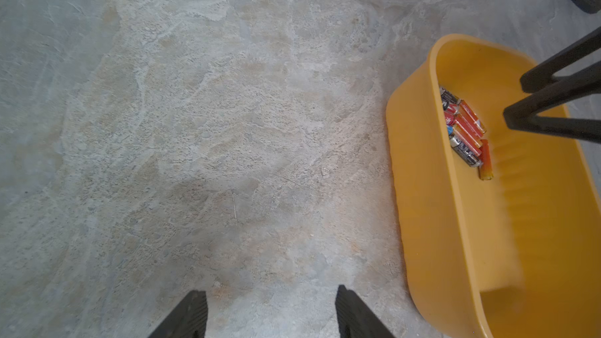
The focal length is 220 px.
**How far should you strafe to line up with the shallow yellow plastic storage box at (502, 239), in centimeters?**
23.7 centimeters right

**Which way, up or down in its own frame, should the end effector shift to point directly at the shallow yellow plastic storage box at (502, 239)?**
down

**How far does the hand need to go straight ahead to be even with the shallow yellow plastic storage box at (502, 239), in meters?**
around 0.113 meters

